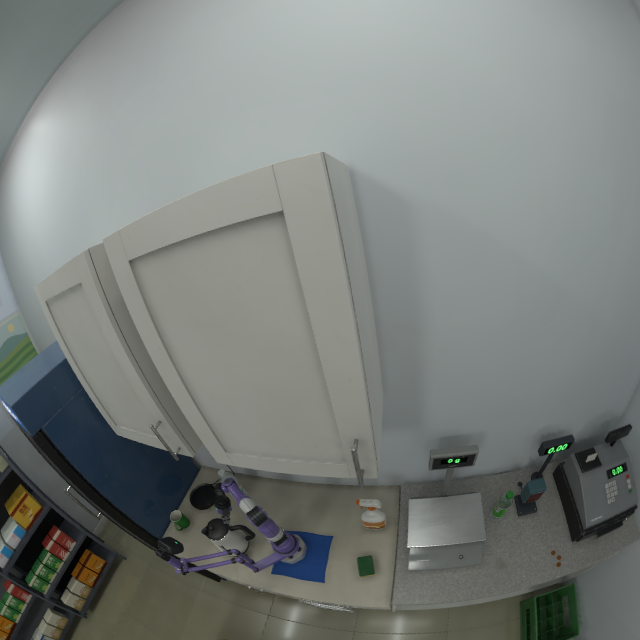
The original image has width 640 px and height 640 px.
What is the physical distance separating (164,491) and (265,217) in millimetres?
1563

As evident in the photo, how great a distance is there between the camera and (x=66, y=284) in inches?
21.76

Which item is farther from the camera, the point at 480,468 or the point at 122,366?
the point at 480,468

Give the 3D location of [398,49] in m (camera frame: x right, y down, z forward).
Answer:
(0.191, -0.660, 0.423)

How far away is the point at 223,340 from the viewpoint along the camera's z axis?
51.2 centimetres

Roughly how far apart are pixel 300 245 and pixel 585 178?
820 mm

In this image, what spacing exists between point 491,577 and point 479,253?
1.194 metres

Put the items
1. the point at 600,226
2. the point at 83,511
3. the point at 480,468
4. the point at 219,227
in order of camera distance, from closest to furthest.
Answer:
1. the point at 219,227
2. the point at 600,226
3. the point at 480,468
4. the point at 83,511

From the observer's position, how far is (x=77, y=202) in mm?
794

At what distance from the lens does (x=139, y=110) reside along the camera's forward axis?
58.8 centimetres

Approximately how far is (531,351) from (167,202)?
1.272 meters

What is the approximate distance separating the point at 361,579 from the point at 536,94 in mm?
1742

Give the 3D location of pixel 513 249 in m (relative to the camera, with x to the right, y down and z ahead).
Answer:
(0.519, -0.189, 0.599)

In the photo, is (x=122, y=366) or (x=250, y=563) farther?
(x=250, y=563)

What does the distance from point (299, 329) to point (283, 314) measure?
37 millimetres

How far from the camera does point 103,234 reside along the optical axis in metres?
0.841

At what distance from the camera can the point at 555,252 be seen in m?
0.565

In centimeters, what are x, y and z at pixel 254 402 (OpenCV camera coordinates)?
(-14.4, 18.1, 57.8)

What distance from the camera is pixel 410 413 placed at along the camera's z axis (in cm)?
92.8

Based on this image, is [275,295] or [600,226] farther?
[600,226]

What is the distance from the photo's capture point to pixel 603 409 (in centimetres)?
73.9

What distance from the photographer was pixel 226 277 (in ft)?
1.460

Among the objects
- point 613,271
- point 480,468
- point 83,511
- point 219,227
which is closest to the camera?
point 219,227
